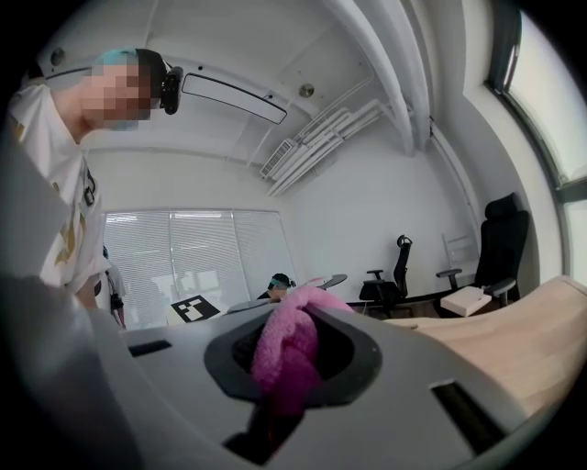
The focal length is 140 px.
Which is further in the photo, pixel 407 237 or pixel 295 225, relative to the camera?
pixel 295 225

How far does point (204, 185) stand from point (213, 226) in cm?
78.9

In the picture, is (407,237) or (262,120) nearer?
(407,237)

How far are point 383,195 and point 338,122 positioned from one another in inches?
48.77

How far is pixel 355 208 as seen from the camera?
6.843ft

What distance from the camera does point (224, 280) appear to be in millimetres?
1955

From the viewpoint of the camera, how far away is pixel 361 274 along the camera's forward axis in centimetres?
203.9

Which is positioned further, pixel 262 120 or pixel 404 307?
pixel 262 120

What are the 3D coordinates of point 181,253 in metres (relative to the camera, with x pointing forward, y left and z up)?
(1.655, 1.689, -0.273)

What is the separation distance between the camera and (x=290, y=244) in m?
2.991

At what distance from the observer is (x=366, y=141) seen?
6.023 ft

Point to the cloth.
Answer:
[286, 353]

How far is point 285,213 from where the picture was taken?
318.4 centimetres

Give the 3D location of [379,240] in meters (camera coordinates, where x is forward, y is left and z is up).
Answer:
(1.841, -1.185, -0.086)

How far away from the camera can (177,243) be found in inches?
65.13

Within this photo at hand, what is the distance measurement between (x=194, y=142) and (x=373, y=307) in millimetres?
3926

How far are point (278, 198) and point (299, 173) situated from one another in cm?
89.9

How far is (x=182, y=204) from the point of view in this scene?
182.2cm
